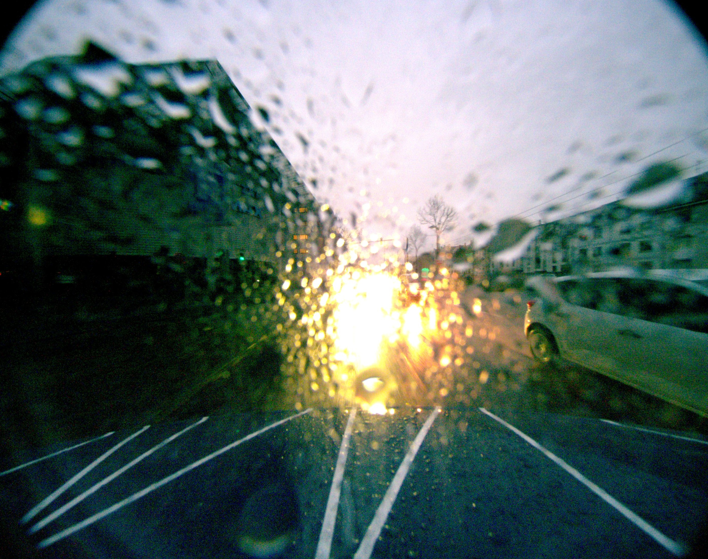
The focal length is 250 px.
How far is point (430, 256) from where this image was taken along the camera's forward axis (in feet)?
81.5

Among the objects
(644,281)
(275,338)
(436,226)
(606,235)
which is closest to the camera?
(275,338)

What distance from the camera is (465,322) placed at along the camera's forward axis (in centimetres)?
830

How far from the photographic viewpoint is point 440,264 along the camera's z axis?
24.7 meters

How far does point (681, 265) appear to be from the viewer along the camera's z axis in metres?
31.3

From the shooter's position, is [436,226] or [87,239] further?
[436,226]

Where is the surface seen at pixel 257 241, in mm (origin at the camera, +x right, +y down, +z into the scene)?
(-13372, -5542, 33969)

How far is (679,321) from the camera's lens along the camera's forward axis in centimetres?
315

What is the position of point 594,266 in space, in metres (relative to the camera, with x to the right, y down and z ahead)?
(42.04, -2.82, 43.68)

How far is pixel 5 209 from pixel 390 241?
1884 inches

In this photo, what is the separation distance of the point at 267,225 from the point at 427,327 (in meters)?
33.8

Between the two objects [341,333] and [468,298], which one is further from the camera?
[468,298]

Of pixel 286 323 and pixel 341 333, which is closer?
pixel 341 333

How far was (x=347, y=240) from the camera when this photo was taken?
88.2 ft

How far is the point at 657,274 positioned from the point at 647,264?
2143mm

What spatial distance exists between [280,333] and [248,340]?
1.44m

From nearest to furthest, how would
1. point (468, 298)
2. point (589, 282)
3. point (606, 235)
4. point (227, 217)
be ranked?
1. point (227, 217)
2. point (468, 298)
3. point (589, 282)
4. point (606, 235)

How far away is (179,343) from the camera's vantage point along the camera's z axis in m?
5.82

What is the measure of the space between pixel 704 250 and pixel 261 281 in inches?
2055

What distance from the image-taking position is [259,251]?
34.6 meters

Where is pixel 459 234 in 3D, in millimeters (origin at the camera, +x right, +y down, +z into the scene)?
(9955, -4549, 23791)

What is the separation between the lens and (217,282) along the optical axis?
71.0 ft

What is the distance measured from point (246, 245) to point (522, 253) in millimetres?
66300
